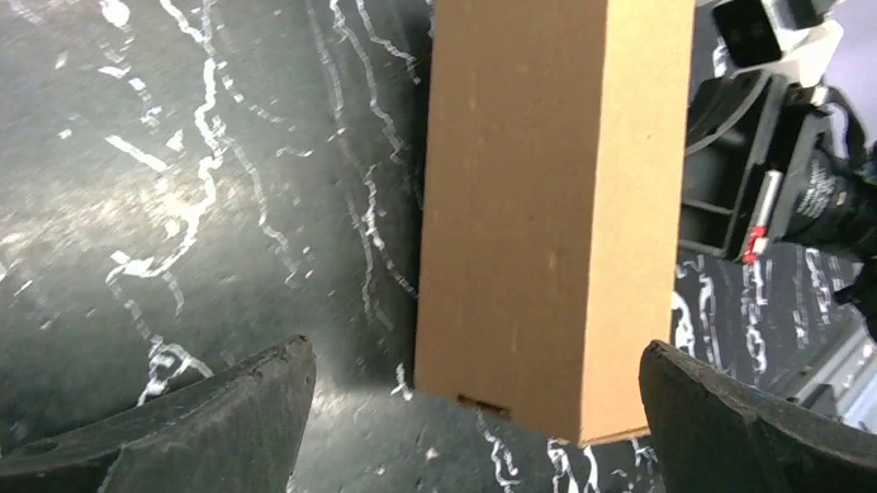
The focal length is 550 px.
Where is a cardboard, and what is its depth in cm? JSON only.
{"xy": [563, 47], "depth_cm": 18.4}
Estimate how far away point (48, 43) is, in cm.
16.0
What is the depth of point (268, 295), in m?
0.198
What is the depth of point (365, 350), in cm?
22.2
